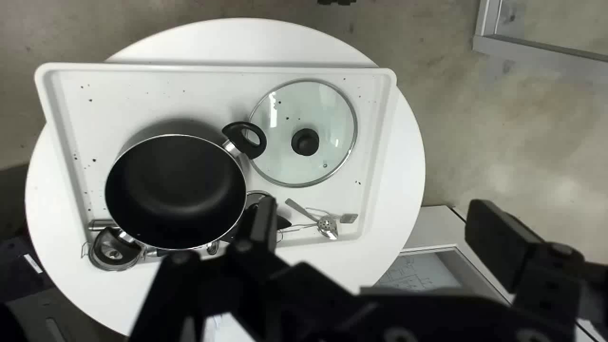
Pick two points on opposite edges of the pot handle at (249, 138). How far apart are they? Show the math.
Actual span ≈ 7.5 cm
Endpoints: (232, 122), (263, 152)
Apparent span = sqrt((263 - 232)^2 + (152 - 122)^2) = 43 px
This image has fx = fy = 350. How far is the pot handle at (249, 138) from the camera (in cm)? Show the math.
Distance = focal length * actual span / apparent span = 350 * 7.5 / 43 = 61.0 cm
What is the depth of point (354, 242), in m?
0.91
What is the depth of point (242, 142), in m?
0.61
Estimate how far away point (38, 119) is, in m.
1.27
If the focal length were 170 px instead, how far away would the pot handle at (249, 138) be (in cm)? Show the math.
Distance = focal length * actual span / apparent span = 170 * 7.5 / 43 = 29.7 cm
